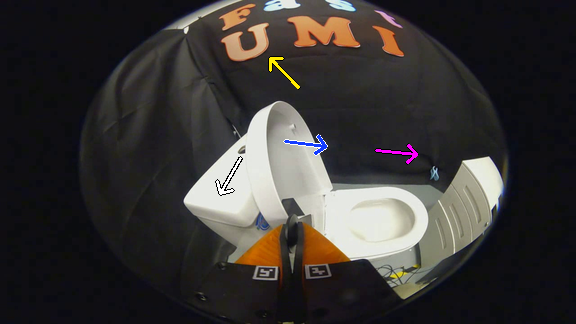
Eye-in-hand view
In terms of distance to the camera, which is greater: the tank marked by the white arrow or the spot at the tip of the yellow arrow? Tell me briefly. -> That's the spot at the tip of the yellow arrow.
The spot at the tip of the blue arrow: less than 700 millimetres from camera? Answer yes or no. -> No.
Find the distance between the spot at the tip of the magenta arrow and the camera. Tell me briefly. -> 829 millimetres.
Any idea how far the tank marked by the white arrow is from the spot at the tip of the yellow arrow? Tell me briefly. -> About 875 millimetres apart.
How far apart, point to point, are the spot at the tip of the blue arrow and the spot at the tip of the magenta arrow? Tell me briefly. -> About 755 millimetres apart.
